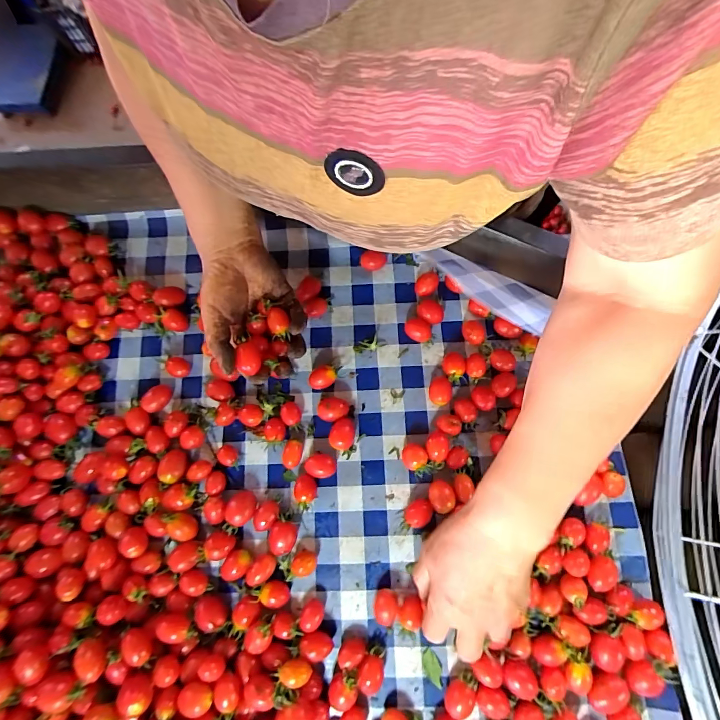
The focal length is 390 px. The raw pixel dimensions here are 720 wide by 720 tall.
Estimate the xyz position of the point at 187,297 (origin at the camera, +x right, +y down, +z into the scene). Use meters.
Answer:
(-0.199, -0.072, 0.453)

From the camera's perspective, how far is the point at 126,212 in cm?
47.3

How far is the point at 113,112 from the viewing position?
5.475 feet

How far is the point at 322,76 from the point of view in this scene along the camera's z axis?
0.189 meters

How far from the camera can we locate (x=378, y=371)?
1.406 feet

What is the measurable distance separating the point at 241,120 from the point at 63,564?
44.6cm

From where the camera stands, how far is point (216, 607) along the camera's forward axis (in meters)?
0.376

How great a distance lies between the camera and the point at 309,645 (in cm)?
36.2

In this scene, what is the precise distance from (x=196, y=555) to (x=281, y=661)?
4.88 inches

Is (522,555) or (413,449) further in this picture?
(413,449)

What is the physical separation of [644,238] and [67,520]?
52.6 cm

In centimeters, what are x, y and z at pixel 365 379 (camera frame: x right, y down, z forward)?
(0.6, 2.2, 43.0)

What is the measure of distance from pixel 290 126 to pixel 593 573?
17.28 inches

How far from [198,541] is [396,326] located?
300mm

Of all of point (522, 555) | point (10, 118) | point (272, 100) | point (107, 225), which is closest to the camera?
point (272, 100)

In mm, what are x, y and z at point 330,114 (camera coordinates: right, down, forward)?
(-16, -129, 207)

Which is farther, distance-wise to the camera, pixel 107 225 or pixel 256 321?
pixel 107 225

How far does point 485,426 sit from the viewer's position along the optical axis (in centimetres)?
41.5

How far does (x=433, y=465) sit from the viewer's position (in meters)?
0.392

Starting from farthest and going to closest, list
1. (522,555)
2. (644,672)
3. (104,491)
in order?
(104,491) > (644,672) > (522,555)

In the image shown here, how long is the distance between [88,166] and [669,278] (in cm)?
51.8

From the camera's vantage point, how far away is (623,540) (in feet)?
1.269
